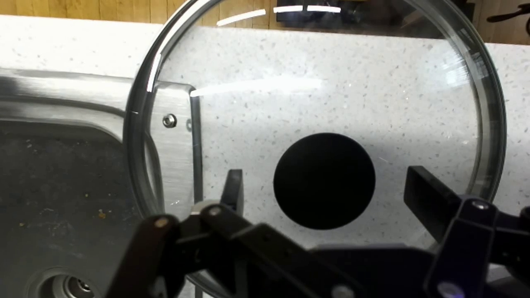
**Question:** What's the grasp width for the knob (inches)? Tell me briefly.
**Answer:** About 2.2 in.

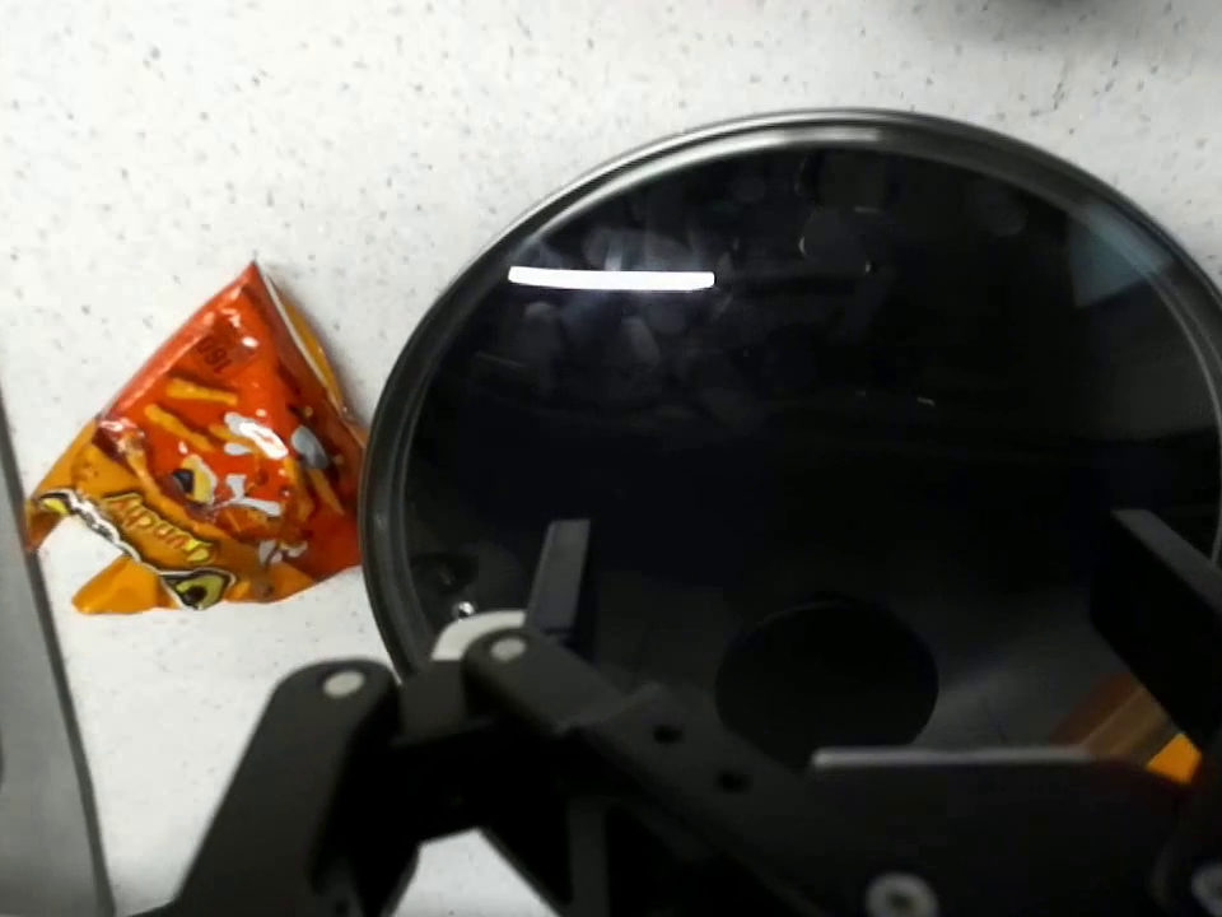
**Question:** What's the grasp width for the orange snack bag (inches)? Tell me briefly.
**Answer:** About 4.4 in.

